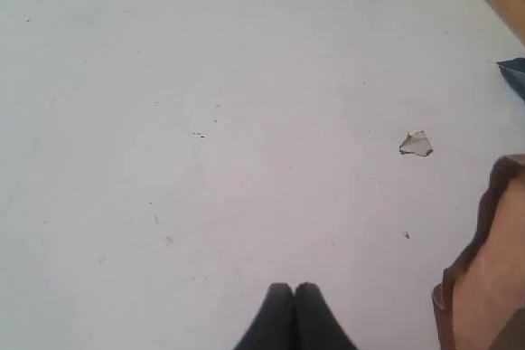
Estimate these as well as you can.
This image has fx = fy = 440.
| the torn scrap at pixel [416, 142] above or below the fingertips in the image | above |
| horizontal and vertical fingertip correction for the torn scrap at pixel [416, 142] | 0.08 m right and 0.00 m up |
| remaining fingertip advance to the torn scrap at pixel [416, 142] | 0.19 m |
